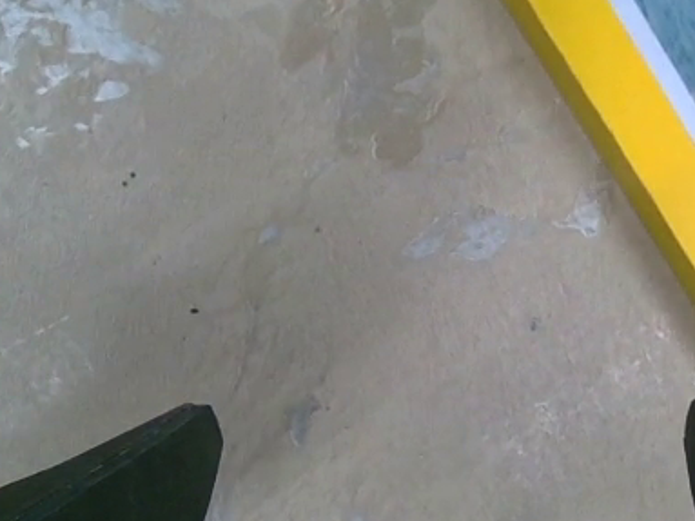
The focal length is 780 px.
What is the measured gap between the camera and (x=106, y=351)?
0.213 meters

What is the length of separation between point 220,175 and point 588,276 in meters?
0.110

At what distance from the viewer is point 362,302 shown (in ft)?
0.726

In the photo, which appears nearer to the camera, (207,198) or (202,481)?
(202,481)

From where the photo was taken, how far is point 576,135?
0.229 metres

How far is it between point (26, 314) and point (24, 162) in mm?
38

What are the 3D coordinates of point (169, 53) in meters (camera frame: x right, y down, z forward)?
(-0.044, -0.053, 0.215)

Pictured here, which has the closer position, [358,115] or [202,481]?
[202,481]

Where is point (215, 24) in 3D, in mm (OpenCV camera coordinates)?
(-33, -62, 216)

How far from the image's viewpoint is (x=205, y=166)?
0.216m

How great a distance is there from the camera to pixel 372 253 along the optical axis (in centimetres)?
22.2

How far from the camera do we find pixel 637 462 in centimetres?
23.3

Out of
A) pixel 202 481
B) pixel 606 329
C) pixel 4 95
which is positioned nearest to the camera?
pixel 202 481

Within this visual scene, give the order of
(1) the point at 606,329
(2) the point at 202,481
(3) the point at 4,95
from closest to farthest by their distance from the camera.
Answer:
(2) the point at 202,481, (3) the point at 4,95, (1) the point at 606,329

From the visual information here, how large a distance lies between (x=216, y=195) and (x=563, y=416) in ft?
0.390

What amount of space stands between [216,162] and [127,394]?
0.064 m

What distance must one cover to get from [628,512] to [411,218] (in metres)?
0.115

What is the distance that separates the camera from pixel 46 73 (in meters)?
0.211

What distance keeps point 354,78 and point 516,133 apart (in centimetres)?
4.9

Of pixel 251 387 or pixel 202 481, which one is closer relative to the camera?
pixel 202 481

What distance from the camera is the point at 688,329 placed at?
0.234 m

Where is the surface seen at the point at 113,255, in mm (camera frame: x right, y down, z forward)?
(-58, -1, 213)

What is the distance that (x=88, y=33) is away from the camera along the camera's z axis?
212 mm
